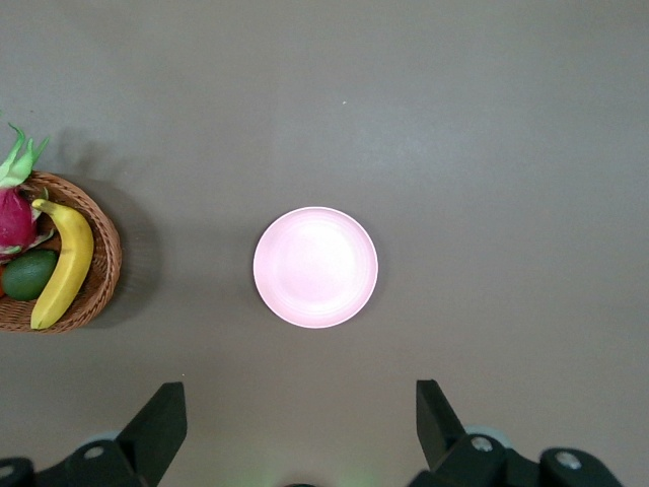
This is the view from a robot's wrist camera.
please estimate depth for the banana
Measure in cm. Leave out the unit.
Answer: 57.5
Is the pink plate's width under 50 cm?
Answer: yes
